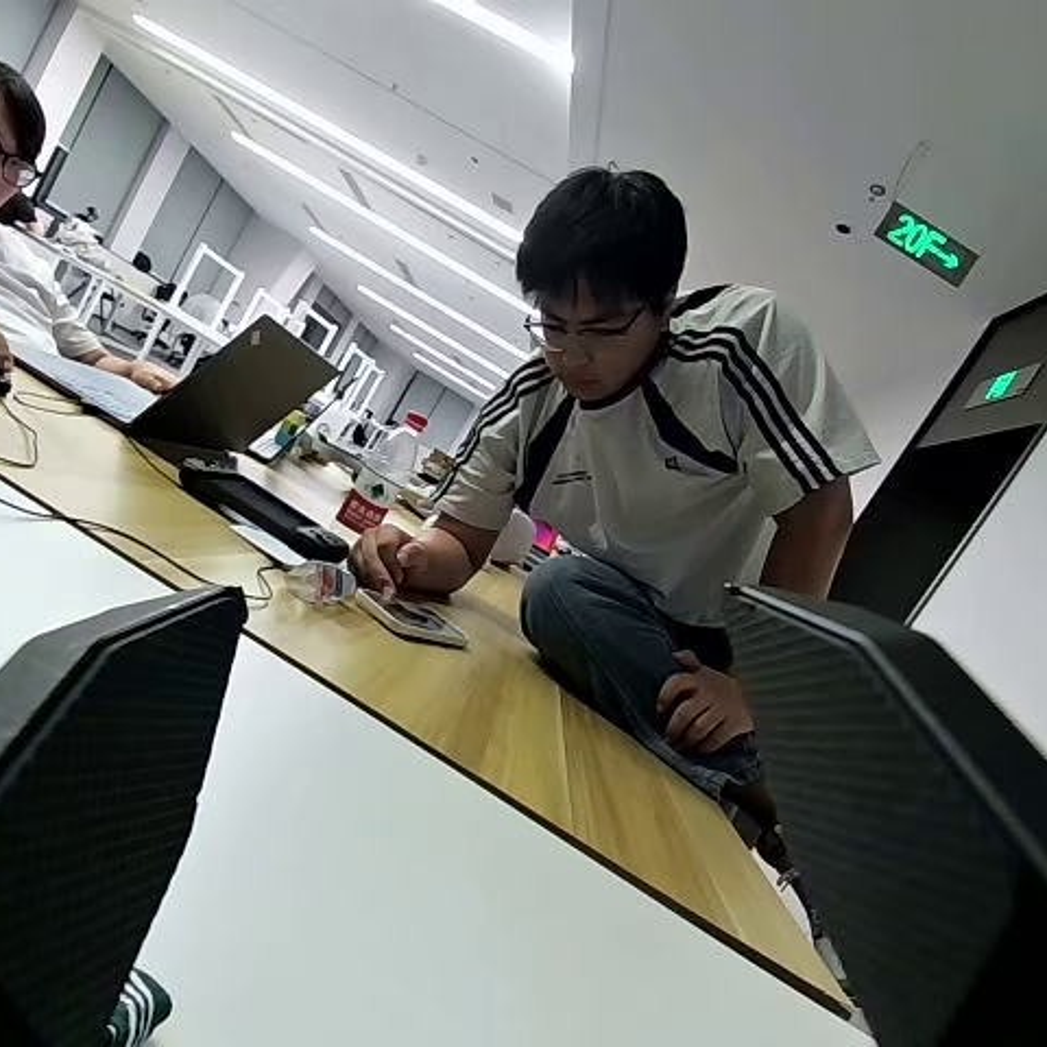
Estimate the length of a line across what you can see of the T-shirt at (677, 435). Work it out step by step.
Actual span ≈ 42.9 cm
Opposite edges: (572, 542), (794, 317)
Span in pixels = √((794 − 572)² + (542 − 317)²) = 316 px
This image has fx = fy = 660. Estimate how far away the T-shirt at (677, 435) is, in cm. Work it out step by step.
Distance from the camera = focal length × actual span / span in pixels = 660 × 42.9 / 316 = 89.6 cm
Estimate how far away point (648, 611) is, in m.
0.919
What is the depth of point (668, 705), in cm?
85.5
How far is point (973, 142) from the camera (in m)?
2.019
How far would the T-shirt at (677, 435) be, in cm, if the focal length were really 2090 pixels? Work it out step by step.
Distance from the camera = focal length × actual span / span in pixels = 2090 × 42.9 / 316 = 283.7 cm
